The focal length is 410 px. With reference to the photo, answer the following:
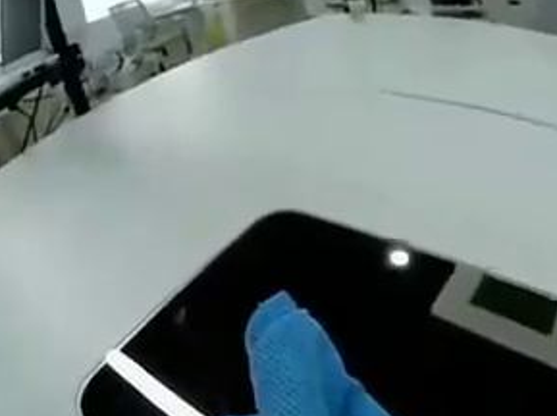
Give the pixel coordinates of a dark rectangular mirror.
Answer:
(424, 366)

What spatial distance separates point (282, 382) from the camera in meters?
0.113

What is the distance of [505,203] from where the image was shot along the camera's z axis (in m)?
0.222

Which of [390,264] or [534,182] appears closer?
[390,264]

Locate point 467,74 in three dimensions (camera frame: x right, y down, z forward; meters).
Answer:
(0.227, -0.174, 0.446)

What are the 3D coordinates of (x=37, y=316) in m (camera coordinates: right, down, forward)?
(-0.150, 0.060, 0.213)

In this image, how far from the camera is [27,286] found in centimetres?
24.2

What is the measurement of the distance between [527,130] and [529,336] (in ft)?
0.769

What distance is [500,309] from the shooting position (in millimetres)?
153

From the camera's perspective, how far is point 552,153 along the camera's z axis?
0.872ft

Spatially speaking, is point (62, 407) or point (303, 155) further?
point (303, 155)

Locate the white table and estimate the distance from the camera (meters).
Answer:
(232, 155), 0.335 meters

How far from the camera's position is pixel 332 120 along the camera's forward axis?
1.191 ft

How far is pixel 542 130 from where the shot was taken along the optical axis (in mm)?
301

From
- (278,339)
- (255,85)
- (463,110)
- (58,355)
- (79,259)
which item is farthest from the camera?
(255,85)

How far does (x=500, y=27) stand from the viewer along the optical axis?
2.451 ft

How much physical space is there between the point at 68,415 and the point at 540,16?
3.551 feet

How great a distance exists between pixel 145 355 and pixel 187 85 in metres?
0.488

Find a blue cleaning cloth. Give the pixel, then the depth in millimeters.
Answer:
(309, 386), 112 millimeters

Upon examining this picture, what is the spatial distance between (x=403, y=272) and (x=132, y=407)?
13.6 cm
